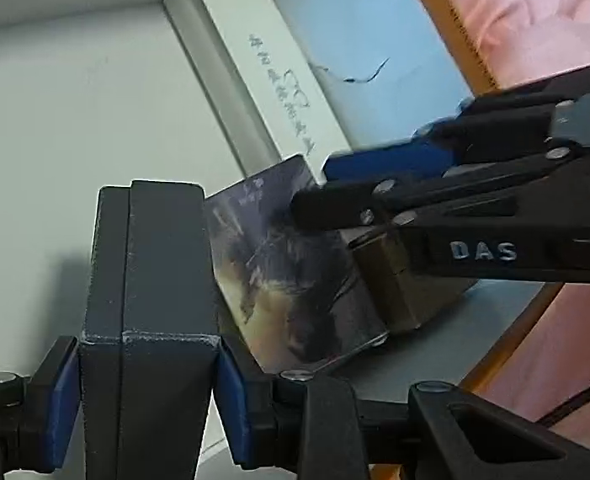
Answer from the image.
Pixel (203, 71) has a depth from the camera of twenty-eight centimetres.
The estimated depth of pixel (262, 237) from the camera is twenty-three centimetres.
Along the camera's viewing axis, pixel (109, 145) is twenty-five centimetres out.
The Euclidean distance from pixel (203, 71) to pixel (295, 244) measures ten centimetres.
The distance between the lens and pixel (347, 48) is thirty centimetres.
